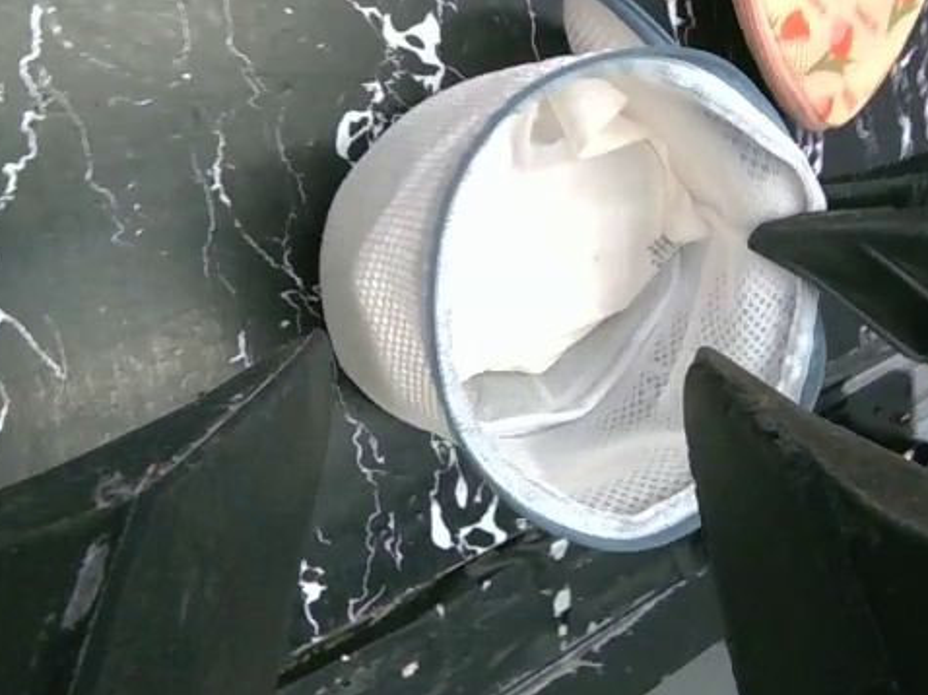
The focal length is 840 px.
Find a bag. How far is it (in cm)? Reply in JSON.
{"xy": [606, 173], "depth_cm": 31.1}
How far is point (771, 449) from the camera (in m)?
0.096
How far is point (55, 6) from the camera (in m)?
0.277
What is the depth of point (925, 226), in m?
0.269
